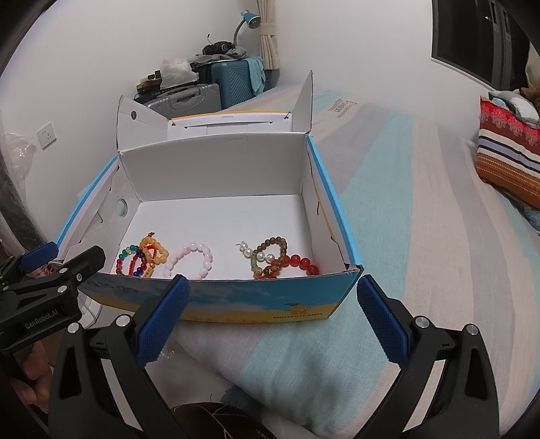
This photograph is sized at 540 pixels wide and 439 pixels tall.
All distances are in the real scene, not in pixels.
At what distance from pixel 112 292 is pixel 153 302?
15.4 cm

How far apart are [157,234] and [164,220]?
0.033 meters

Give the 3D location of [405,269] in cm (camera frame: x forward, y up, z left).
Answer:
(25.4, -7.3, -18.9)

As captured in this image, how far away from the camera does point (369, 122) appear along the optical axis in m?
0.781

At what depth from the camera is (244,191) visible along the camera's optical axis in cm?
36.4

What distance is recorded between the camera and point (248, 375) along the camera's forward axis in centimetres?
18.0

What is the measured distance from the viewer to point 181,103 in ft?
2.498

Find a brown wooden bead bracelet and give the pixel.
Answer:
(273, 248)

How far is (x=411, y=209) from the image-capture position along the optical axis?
0.355 m

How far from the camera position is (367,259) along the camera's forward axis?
27.3cm

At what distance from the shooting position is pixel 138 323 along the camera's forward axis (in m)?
0.060

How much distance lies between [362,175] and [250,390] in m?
0.466

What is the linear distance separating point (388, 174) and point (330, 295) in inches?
16.56

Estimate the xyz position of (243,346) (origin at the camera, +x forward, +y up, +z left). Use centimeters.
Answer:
(19.8, -14.0, 3.6)

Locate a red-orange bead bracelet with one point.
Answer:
(304, 265)

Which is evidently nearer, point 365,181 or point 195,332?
point 195,332

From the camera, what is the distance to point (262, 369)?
0.181 meters

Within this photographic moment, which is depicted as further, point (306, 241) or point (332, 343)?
point (306, 241)

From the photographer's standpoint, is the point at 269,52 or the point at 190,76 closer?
the point at 190,76
